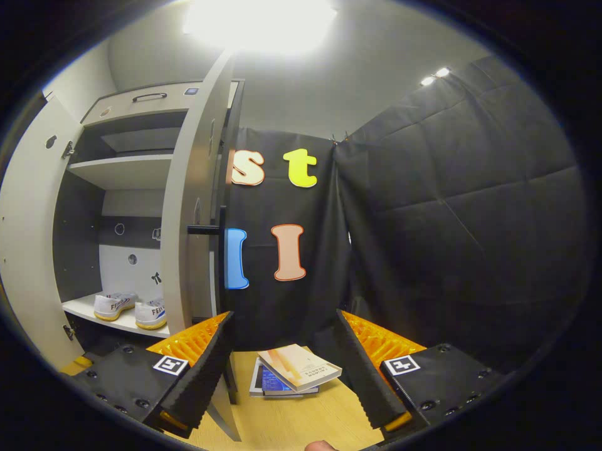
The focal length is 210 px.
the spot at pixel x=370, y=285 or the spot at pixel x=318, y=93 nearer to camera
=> The spot at pixel x=370, y=285.
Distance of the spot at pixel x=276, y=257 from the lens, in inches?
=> 38.6 in.
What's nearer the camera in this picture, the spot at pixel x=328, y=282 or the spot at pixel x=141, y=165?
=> The spot at pixel x=141, y=165.
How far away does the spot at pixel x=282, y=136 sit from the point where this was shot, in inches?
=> 44.4 in.
